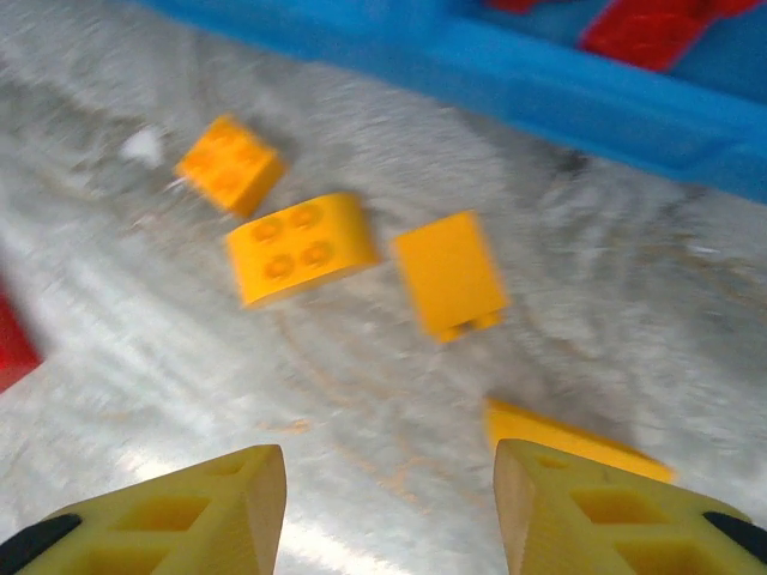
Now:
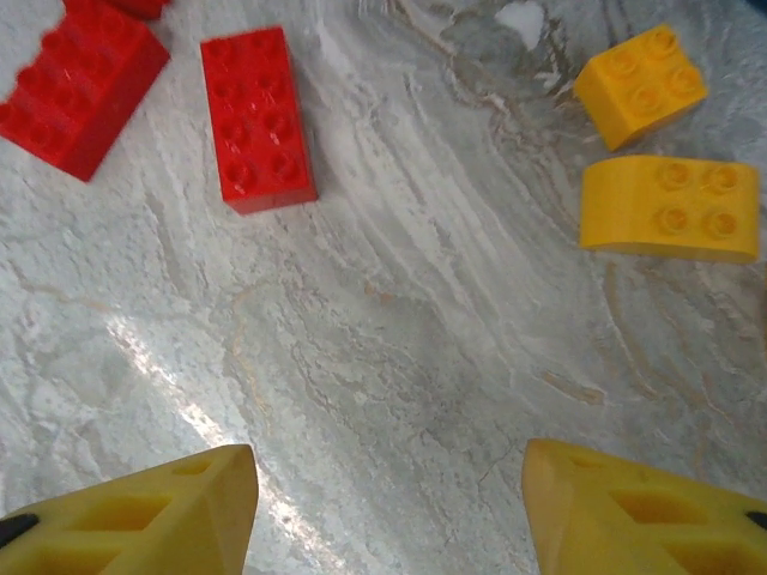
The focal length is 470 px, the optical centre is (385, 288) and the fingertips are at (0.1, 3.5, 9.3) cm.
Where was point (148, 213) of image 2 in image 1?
out of view
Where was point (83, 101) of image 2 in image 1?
out of view
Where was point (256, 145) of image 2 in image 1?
out of view
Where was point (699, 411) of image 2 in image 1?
[389, 400]
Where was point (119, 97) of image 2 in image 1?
out of view
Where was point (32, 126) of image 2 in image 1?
out of view
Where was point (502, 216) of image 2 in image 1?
[185, 310]
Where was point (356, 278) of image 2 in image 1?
[92, 411]
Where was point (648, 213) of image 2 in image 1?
[260, 269]
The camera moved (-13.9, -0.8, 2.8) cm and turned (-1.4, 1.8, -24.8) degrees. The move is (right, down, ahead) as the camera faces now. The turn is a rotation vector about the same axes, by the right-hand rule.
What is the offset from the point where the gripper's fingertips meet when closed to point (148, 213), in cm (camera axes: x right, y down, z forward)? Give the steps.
Match in image 1: out of view, so can't triangulate
Depth by eye: about 18.6 cm
Right of the camera = (x - centre x) * depth / focal length = (148 - 385) * 18.6 / 470 = -9.4 cm
Down from the camera = (y - centre y) * depth / focal length = (213 - 288) * 18.6 / 470 = -3.0 cm
From the fingertips = (right, down, depth) - fingertips = (-9.4, -3.0, 18.6) - (0.1, 3.5, 9.3) = (-9.5, -6.5, 9.3) cm
Between the fingers? no
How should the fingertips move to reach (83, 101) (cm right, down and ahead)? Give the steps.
Match in image 1: out of view, so can't triangulate
Depth by eye: about 17.2 cm
Right of the camera: about -11.2 cm
Down from the camera: about -6.9 cm
From the fingertips = (right, down, depth) - fingertips = (-11.2, -6.9, 17.2) - (0.1, 3.5, 9.3) = (-11.3, -10.4, 7.9) cm
Between the fingers? no
